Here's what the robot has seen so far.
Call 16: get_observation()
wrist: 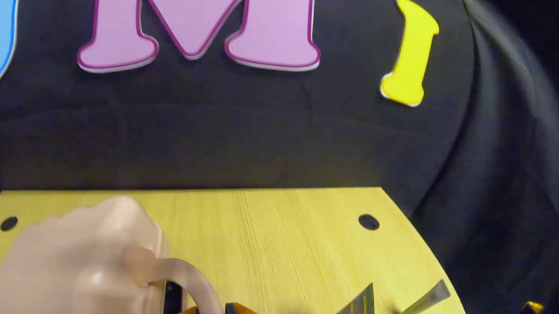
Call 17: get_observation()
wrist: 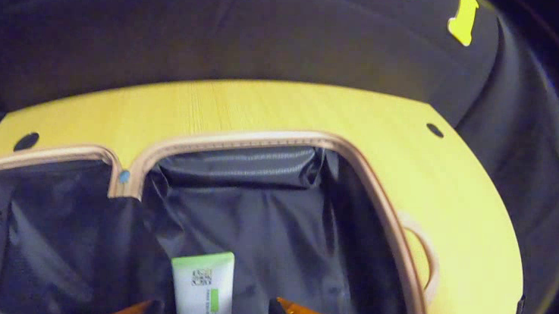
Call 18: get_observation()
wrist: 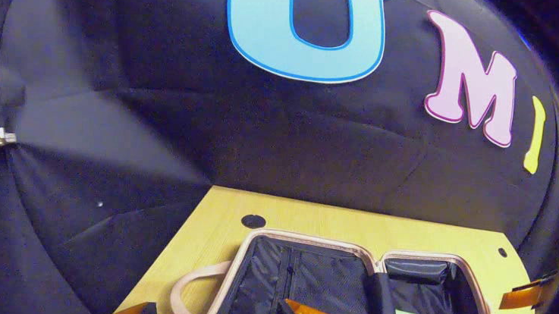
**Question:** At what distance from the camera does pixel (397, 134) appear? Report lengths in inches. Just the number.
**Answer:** 19.3

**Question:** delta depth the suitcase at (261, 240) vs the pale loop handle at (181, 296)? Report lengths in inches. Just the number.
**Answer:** 4.1

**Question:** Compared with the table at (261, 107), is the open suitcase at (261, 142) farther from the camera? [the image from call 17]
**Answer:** no

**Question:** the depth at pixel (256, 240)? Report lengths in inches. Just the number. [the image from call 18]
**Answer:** 15.0

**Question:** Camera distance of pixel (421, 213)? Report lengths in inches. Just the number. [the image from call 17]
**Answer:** 13.1

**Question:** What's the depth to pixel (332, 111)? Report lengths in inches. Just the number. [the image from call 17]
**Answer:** 17.9

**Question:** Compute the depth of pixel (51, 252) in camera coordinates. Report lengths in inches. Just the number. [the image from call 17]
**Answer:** 4.5

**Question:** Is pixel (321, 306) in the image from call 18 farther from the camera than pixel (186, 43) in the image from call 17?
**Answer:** no

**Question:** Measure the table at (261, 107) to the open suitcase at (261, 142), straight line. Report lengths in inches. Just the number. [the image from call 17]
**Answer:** 6.9

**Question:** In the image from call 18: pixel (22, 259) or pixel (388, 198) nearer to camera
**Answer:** pixel (22, 259)

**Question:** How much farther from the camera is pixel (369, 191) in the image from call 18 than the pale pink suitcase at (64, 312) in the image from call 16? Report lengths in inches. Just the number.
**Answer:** 20.4

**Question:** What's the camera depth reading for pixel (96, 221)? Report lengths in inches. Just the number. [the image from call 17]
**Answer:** 5.8

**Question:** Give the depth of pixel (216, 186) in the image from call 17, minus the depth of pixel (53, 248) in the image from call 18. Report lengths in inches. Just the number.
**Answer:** -3.1

